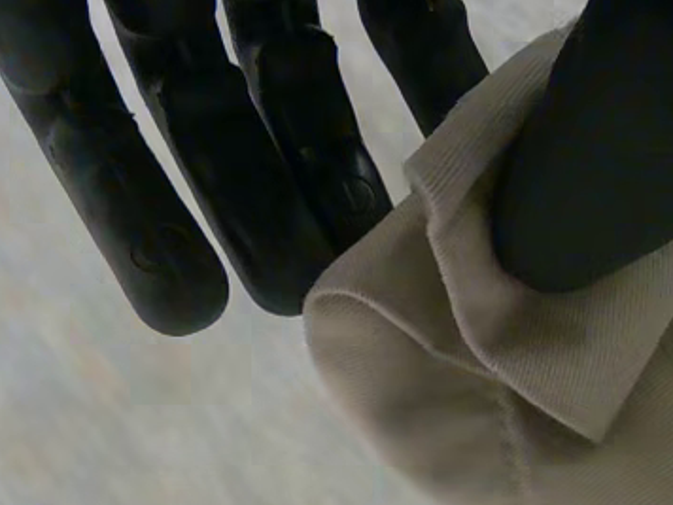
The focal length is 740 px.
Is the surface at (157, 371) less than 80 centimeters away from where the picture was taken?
yes

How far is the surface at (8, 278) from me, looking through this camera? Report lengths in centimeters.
63.5

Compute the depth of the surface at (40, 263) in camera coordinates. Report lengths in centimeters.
63.9

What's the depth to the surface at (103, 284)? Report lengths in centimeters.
64.0

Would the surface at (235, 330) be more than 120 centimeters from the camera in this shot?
no

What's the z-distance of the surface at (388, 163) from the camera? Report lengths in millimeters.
679

